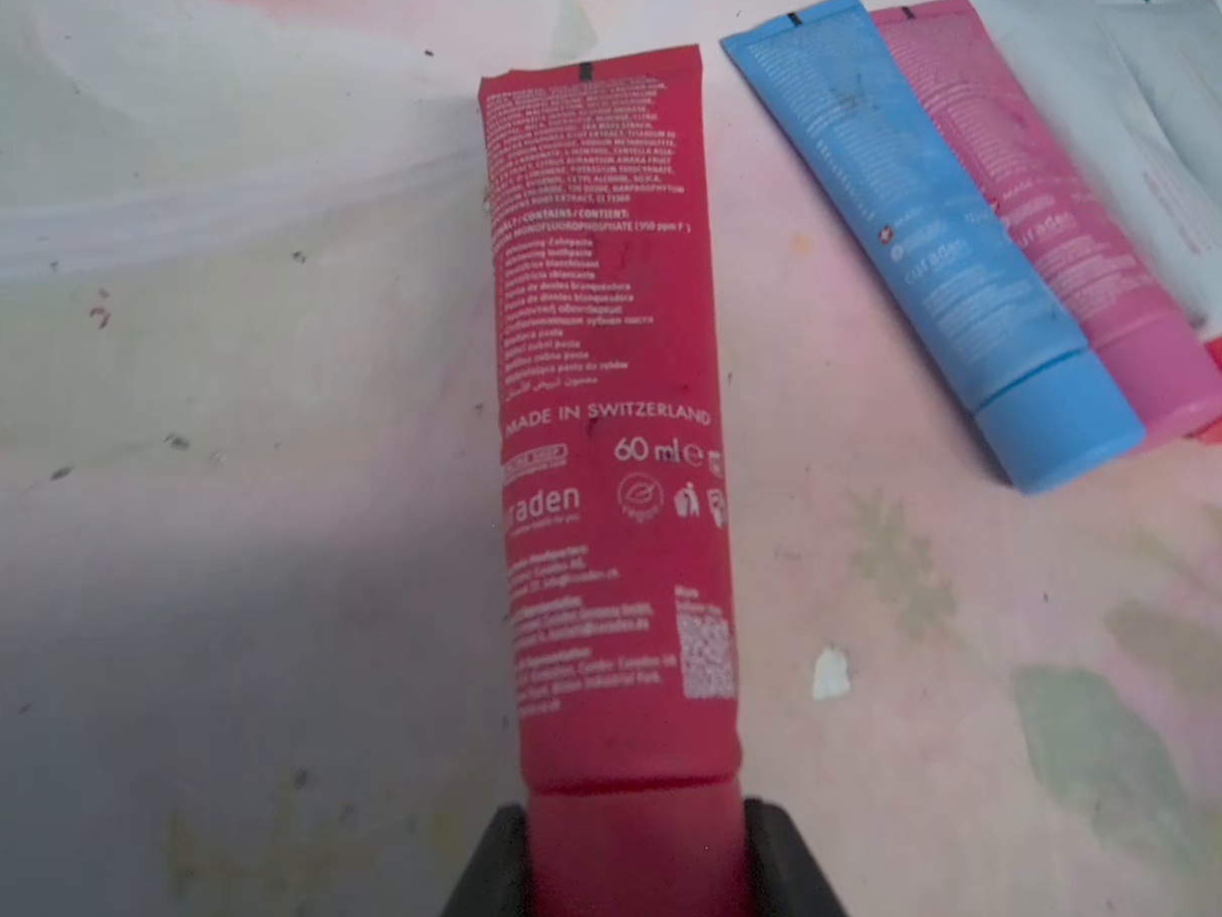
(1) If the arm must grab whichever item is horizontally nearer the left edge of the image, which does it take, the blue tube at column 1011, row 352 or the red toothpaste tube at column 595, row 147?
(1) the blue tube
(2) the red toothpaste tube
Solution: (2) the red toothpaste tube
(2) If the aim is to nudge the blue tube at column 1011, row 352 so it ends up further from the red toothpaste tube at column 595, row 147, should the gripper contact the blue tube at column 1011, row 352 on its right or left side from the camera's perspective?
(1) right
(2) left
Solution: (2) left
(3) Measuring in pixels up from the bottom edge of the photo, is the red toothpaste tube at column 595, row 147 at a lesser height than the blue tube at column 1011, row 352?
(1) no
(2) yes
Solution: (1) no
